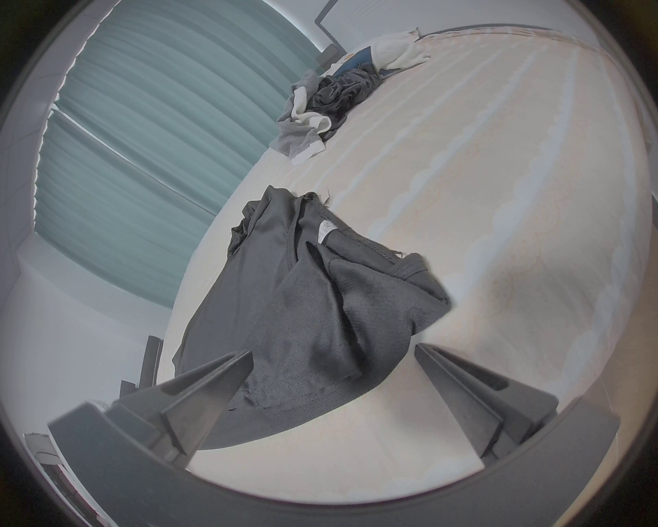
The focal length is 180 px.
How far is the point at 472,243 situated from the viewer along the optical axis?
0.086 metres

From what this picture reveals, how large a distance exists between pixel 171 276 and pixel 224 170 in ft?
4.653

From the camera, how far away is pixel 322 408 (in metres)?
0.097

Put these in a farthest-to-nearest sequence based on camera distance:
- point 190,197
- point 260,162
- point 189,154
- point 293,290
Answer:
point 190,197 → point 189,154 → point 260,162 → point 293,290

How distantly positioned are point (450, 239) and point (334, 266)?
80 mm

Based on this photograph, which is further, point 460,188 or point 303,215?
point 303,215

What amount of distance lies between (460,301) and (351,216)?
0.397ft

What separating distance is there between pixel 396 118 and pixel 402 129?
1.74 inches

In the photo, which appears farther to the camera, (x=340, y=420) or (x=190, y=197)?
(x=190, y=197)

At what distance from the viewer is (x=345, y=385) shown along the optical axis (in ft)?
0.306

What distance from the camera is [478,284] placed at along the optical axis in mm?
76

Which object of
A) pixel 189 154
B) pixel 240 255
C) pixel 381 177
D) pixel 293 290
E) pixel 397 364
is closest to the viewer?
pixel 397 364

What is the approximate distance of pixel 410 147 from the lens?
158 mm

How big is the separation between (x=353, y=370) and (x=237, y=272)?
0.267 metres

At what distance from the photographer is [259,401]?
126 mm

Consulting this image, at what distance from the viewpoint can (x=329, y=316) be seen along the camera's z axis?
0.367ft

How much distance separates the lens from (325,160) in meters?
0.278

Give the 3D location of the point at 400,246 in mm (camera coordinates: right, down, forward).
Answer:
(50, -11, 119)

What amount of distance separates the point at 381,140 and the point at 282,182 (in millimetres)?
243

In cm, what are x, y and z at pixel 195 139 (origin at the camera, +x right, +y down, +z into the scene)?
(-106.4, -98.9, 103.1)

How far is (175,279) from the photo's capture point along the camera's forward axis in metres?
1.729

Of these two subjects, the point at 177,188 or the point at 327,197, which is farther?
the point at 177,188

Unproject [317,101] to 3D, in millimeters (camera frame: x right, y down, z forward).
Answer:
(-23, -342, 297)
